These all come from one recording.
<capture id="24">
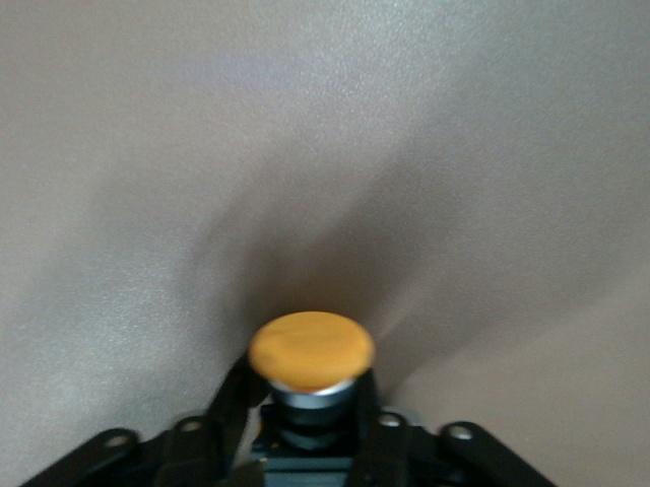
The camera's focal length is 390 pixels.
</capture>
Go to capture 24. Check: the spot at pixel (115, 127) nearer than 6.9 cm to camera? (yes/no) No.
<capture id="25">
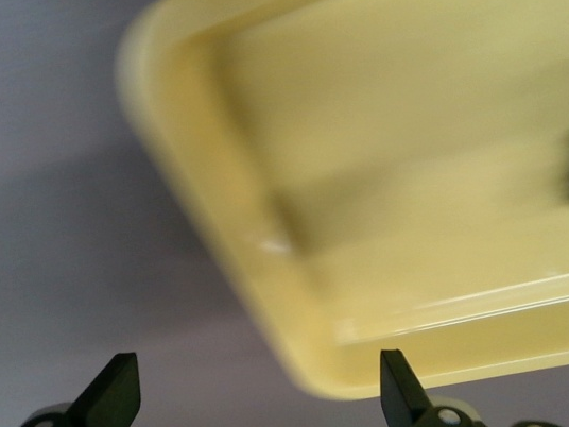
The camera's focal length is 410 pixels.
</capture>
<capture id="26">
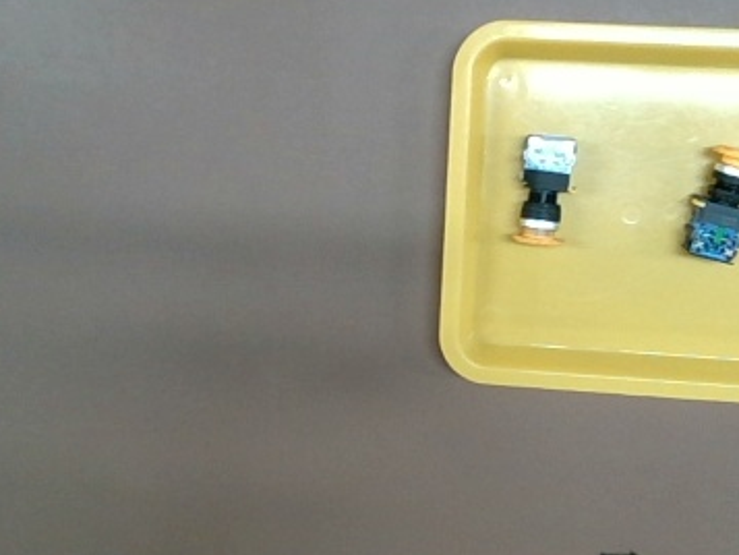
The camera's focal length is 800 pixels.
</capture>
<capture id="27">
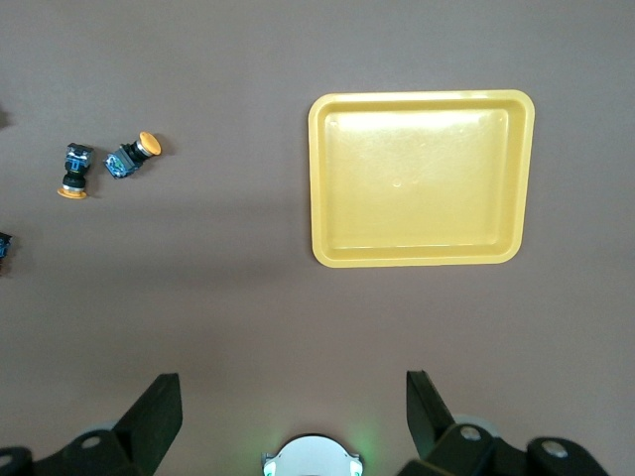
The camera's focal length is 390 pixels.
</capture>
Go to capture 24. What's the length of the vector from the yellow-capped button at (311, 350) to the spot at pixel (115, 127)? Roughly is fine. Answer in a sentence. The yellow-capped button at (311, 350) and the spot at pixel (115, 127) sit about 10 cm from each other.
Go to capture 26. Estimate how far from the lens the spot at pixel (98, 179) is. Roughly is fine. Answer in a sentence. The scene depth at the spot at pixel (98, 179) is 65 cm.
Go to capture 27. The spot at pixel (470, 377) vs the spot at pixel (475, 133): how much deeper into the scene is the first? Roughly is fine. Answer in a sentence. Seen from the camera, the spot at pixel (470, 377) lies further off than the spot at pixel (475, 133) by about 10 cm.
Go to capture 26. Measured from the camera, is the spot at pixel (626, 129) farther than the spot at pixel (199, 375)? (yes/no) No.
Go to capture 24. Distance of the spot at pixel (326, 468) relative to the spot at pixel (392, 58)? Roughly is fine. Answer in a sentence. The vector from the spot at pixel (392, 58) to the spot at pixel (326, 468) has a length of 13 cm.
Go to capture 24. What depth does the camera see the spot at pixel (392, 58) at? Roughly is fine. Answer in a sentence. The camera's distance to the spot at pixel (392, 58) comes out to 13 cm.
